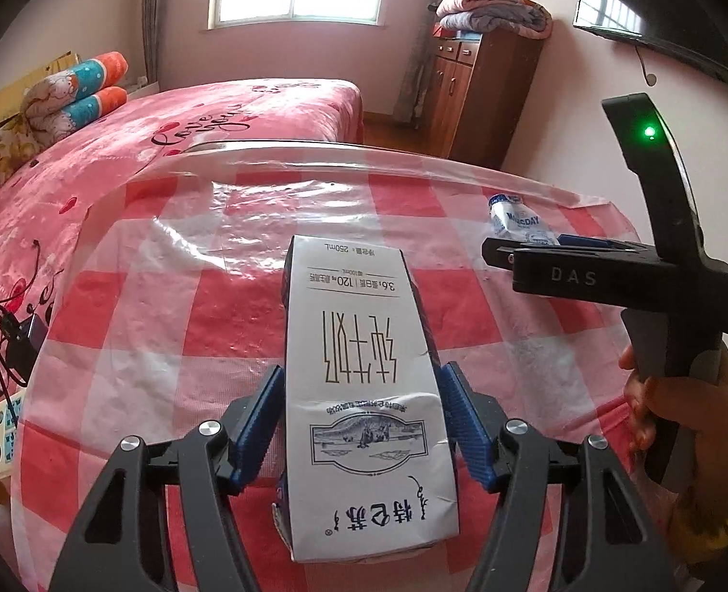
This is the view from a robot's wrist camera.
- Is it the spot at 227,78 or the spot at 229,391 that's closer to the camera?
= spot at 229,391
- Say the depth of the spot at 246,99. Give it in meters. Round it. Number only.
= 0.78
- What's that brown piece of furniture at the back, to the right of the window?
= a wooden cabinet
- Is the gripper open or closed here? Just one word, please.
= Open
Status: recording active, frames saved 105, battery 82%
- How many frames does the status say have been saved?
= 105 frames
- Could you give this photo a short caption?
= Milk carton on a checkered tablecloth
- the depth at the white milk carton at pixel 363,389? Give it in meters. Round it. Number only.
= 0.09
